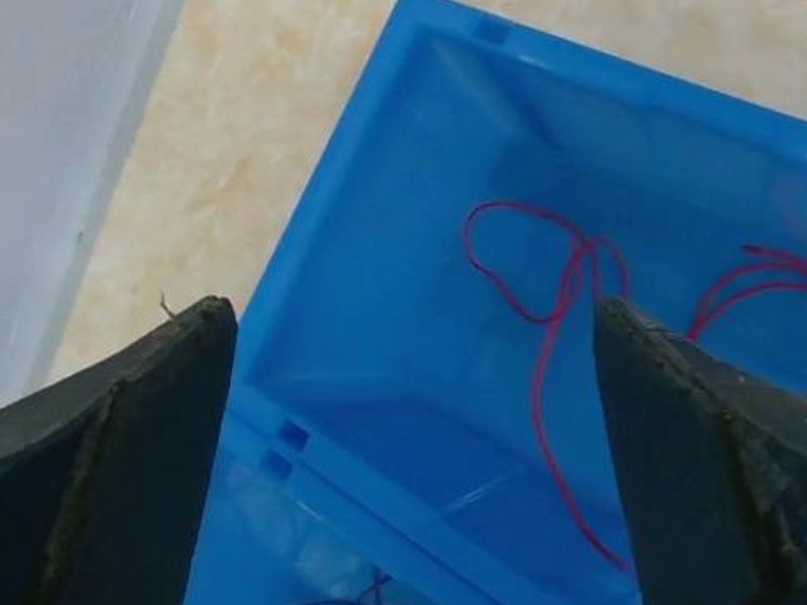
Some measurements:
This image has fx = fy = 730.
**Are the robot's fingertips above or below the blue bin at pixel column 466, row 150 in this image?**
below

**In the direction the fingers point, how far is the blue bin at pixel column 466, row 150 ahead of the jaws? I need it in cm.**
13.5

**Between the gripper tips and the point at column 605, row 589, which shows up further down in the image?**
the point at column 605, row 589

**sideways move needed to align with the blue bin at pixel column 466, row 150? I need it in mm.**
22 right

